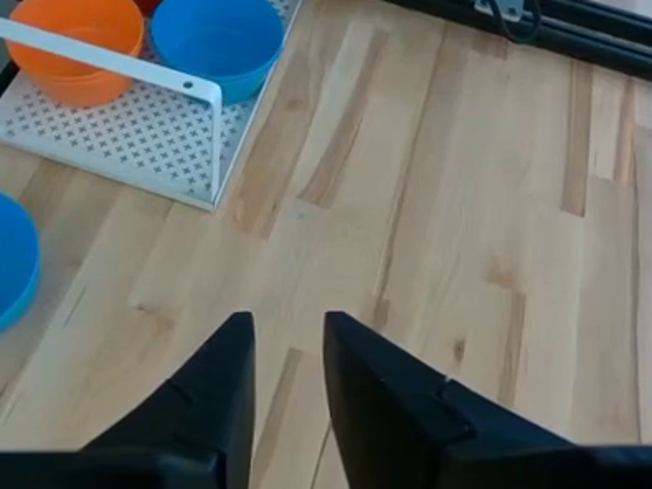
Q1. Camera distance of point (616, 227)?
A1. ~530 millimeters

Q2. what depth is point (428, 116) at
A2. ~548 millimeters

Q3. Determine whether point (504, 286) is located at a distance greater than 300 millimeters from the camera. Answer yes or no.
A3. yes

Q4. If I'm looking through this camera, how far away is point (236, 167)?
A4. ~477 millimeters

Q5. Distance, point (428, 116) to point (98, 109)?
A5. ~317 millimeters

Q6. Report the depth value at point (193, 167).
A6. ~466 millimeters

